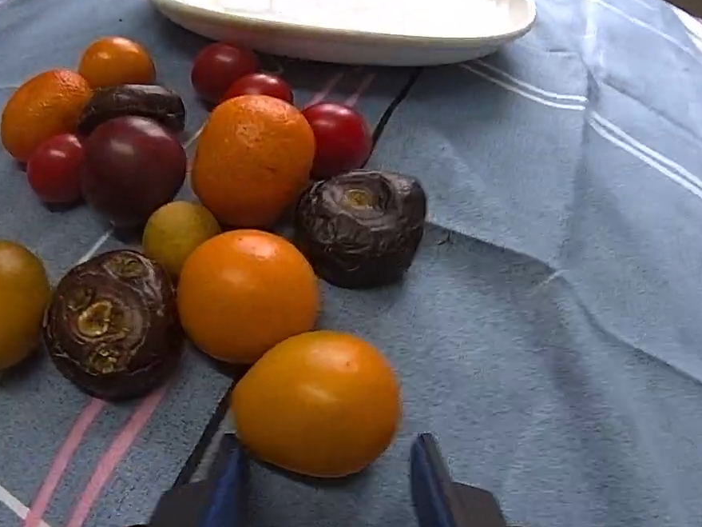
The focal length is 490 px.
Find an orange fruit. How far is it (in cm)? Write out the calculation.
Position in the image: (244, 289)
Endpoints: (182, 327), (304, 258)
Size in the image = √((304 - 182)² + (327 - 258)²) = 140 px
Actual size ≈ 3.8 cm
Depth = focal length · actual size / size in the image = 490 · 3.8 / 140 = 13.3 cm
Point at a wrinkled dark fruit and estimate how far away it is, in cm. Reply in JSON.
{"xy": [111, 325], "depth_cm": 12.3}
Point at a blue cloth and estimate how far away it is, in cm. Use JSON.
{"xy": [630, 329], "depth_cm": 16.6}
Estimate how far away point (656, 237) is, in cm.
19.6
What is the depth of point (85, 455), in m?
0.120
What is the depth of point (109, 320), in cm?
12.3
